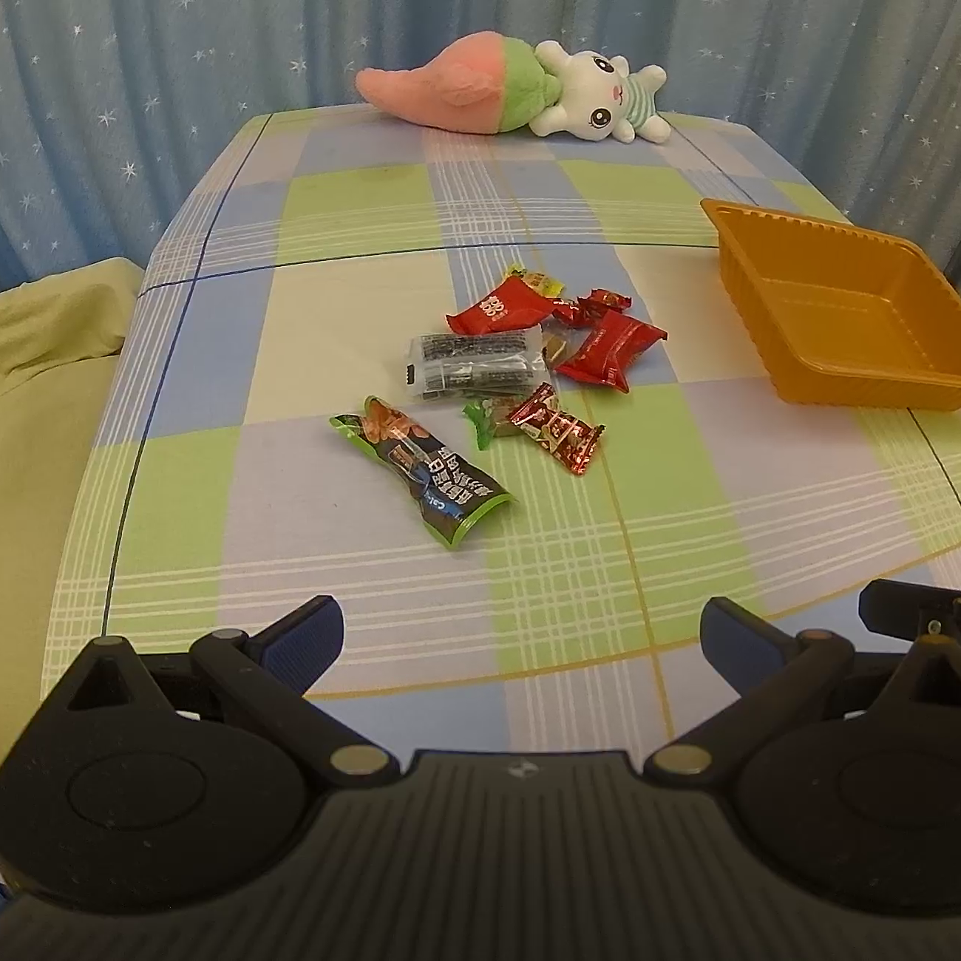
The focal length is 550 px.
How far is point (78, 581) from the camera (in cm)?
24.8
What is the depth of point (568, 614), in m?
0.276
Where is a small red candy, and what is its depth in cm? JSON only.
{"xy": [557, 431], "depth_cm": 32.3}
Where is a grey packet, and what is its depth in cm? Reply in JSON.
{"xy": [475, 364], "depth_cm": 33.6}
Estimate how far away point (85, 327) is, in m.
0.732
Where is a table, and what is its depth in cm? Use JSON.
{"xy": [721, 503], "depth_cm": 32.2}
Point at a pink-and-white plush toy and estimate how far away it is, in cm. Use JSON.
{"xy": [507, 97], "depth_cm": 52.2}
